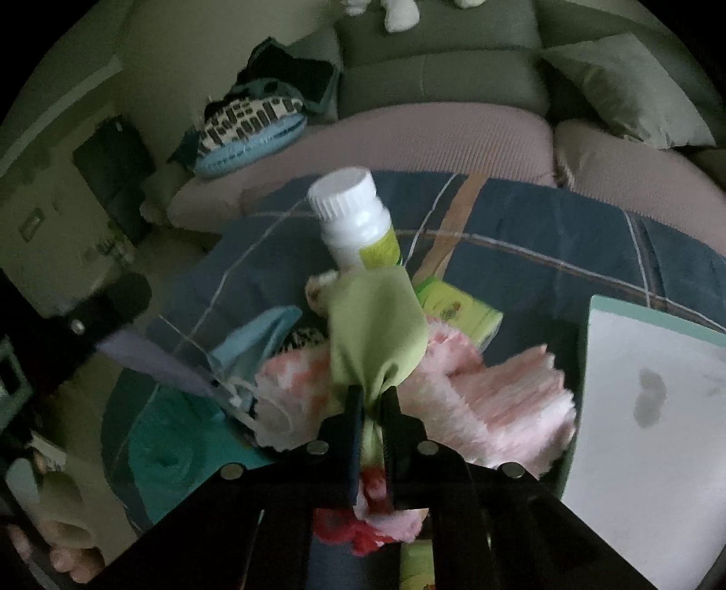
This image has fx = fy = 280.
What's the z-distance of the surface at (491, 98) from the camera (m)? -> 0.560 m
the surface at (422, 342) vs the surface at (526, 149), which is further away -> the surface at (526, 149)
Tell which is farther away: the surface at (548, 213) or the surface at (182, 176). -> the surface at (182, 176)
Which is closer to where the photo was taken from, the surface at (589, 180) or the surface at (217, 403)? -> the surface at (217, 403)
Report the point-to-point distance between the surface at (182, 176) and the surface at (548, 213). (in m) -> 1.474 m
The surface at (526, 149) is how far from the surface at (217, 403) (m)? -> 0.558 m
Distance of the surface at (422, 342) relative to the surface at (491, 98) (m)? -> 0.850 m
